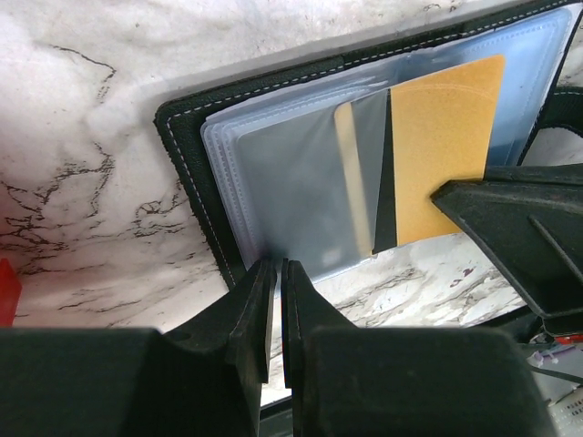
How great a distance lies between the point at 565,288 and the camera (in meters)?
0.155

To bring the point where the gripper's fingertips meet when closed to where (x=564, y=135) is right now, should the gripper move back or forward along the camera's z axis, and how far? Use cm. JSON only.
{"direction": "forward", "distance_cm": 3.8}

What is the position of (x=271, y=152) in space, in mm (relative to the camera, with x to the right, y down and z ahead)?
(-8, -23, 114)

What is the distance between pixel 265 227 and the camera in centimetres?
13.5

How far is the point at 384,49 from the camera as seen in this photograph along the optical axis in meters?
0.115

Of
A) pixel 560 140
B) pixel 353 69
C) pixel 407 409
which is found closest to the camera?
pixel 407 409

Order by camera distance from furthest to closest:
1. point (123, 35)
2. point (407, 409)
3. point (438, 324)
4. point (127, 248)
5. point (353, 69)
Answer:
point (438, 324) → point (127, 248) → point (353, 69) → point (123, 35) → point (407, 409)

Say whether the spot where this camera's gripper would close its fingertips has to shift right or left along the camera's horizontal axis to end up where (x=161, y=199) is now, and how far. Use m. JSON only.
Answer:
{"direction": "left", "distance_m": 0.040}

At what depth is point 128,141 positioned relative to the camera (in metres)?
0.109

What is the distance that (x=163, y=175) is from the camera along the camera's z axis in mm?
120

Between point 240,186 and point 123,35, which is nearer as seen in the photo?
point 123,35

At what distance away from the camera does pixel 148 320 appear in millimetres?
163

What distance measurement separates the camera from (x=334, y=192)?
0.436 feet

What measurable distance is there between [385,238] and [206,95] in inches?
3.91

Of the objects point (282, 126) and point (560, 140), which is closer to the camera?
point (282, 126)

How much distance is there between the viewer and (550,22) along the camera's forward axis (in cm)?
12.5

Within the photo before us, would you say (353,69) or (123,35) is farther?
(353,69)

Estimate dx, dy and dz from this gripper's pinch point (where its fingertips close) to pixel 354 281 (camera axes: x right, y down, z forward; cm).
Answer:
(4.1, 1.5, 5.5)

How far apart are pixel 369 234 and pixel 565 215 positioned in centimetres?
7.4

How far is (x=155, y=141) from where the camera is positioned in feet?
0.366

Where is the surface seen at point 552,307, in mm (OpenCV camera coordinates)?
(115, 38, 158)

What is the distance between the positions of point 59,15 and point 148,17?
0.065ft

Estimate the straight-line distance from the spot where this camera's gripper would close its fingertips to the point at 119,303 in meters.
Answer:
0.069

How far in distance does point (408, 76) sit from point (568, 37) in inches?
2.71

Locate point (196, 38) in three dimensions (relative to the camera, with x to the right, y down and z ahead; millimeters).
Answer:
(-27, -51, 97)

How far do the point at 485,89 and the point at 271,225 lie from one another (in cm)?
8.5
